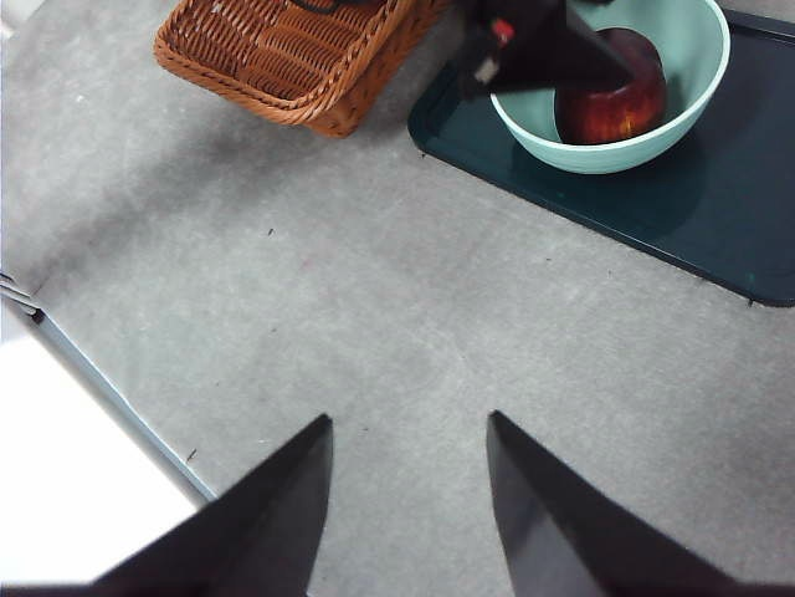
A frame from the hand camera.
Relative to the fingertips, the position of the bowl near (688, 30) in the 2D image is higher.
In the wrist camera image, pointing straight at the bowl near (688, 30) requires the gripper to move up.
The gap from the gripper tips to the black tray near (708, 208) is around 254 millimetres.
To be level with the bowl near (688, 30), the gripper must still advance 229 millimetres.
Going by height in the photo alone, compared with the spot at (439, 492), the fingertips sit higher.
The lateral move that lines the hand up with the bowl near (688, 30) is 151 millimetres right.
